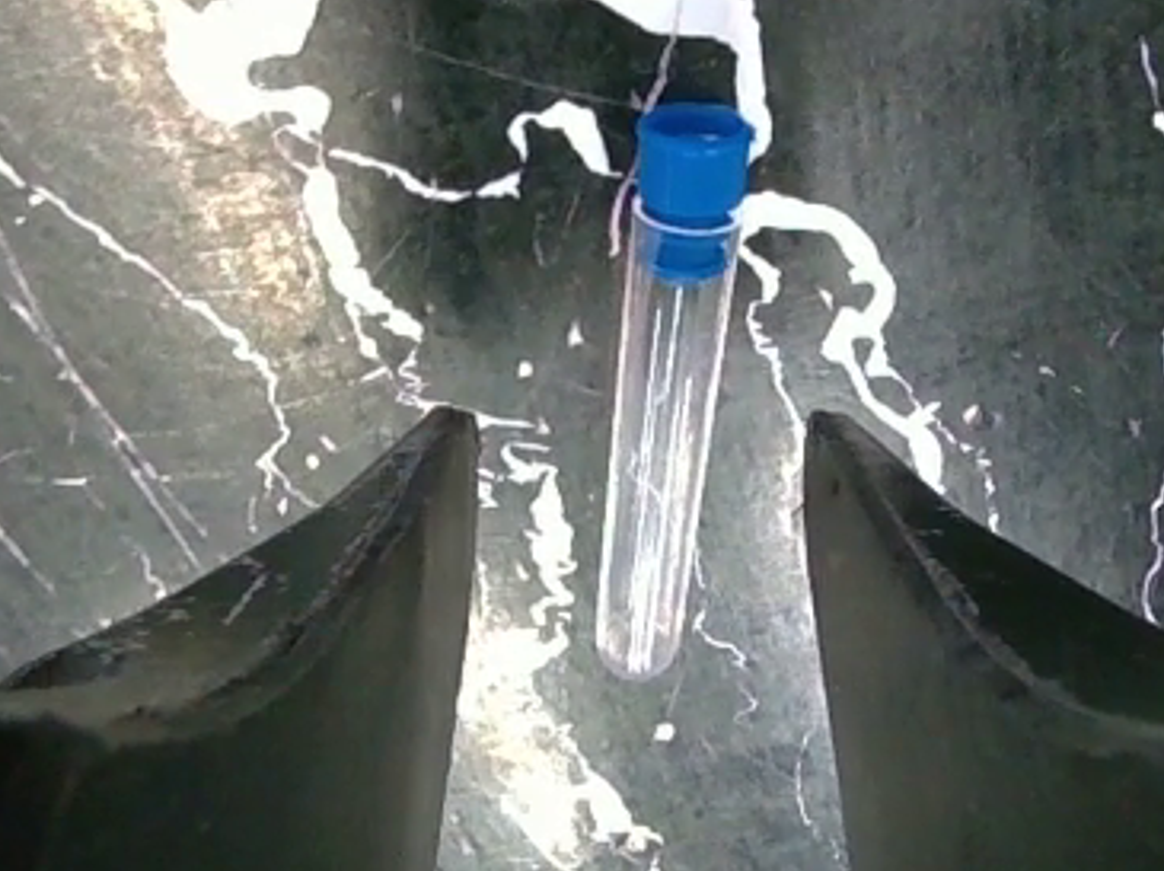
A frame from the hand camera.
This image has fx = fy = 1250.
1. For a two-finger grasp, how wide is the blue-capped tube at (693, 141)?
Roughly 13 mm
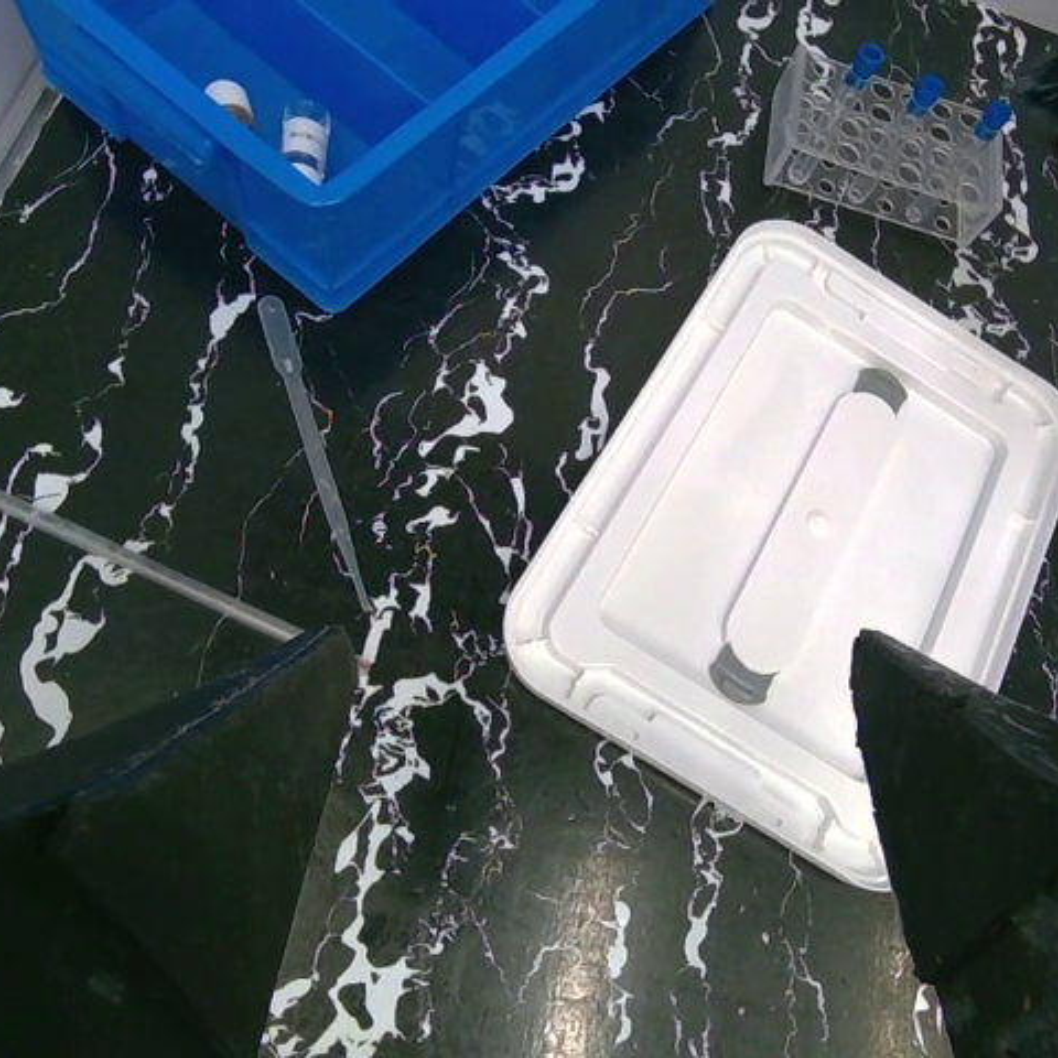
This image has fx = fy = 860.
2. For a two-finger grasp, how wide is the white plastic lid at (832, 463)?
Roughly 217 mm
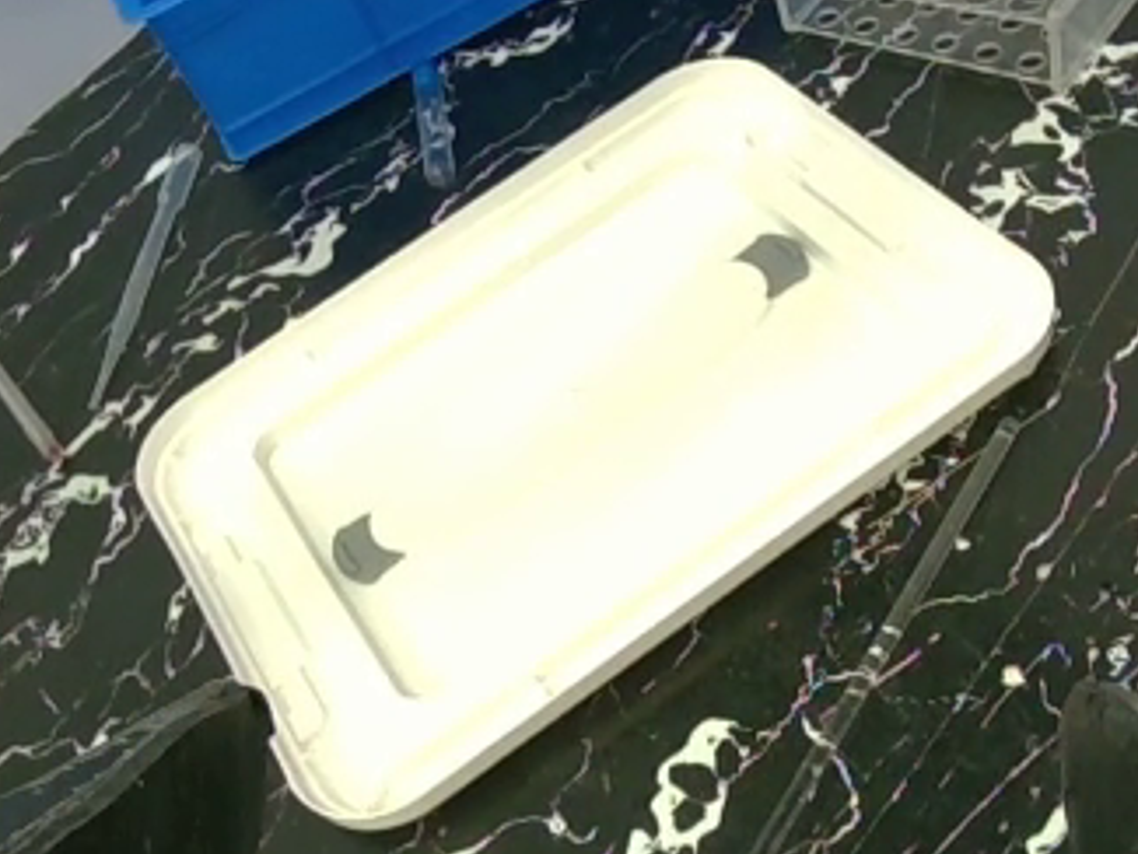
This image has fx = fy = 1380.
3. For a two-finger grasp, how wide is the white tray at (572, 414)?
Roughly 293 mm
